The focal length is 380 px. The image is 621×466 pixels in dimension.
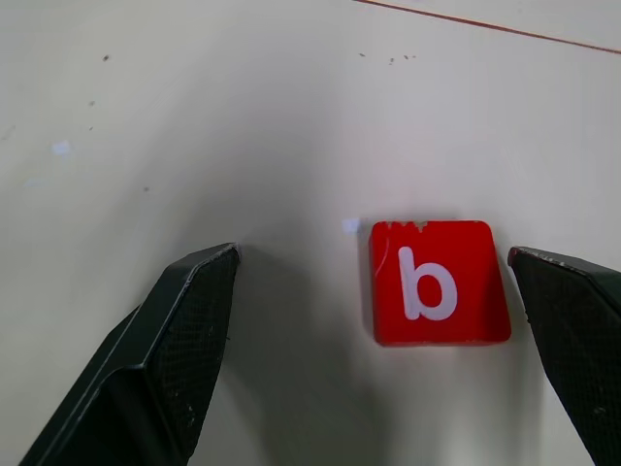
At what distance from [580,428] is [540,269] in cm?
3.2

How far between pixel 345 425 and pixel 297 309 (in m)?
0.031

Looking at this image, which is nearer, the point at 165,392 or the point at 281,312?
the point at 165,392

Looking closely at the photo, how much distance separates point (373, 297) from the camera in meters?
0.103

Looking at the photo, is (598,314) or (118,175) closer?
(598,314)

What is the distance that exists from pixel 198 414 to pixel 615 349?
7.4 cm

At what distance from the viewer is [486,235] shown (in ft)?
0.340

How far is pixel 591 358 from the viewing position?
6.9cm

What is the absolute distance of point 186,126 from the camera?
0.132 m

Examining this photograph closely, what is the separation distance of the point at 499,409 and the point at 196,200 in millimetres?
103

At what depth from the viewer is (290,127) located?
0.133 m

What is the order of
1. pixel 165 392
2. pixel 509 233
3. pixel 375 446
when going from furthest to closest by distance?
pixel 509 233 → pixel 375 446 → pixel 165 392

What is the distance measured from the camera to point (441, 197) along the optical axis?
12.4 cm

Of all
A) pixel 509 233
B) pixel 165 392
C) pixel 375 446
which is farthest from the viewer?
pixel 509 233

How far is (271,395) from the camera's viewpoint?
9.5 cm

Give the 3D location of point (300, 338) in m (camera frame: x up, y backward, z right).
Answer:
(-0.028, -0.101, -0.001)

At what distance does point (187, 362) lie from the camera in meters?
0.068

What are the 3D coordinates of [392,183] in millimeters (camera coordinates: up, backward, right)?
(16, -125, 29)

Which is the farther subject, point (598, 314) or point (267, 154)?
point (267, 154)

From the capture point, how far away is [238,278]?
0.107 meters

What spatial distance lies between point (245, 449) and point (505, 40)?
18.3 cm

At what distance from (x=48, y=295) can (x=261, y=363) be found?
61mm

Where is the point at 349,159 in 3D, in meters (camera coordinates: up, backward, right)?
(0.024, -0.128, 0.015)
